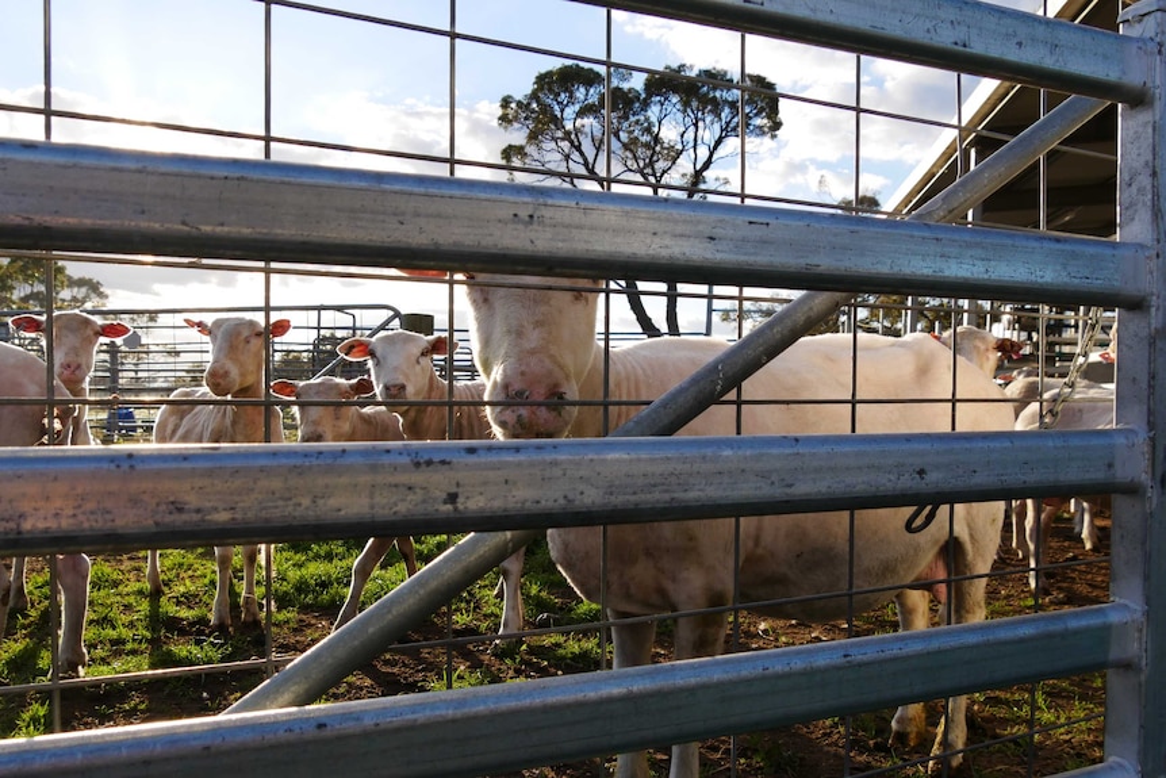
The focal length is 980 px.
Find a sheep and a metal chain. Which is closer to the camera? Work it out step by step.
Sheep: pixel (225, 428), depth: about 259.4 cm
Metal chain: pixel (1074, 368), depth: about 146.3 cm
Comparison: 146.3 < 259.4
Closer: metal chain
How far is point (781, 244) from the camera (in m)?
0.740
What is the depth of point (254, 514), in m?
0.657
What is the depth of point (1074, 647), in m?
0.796
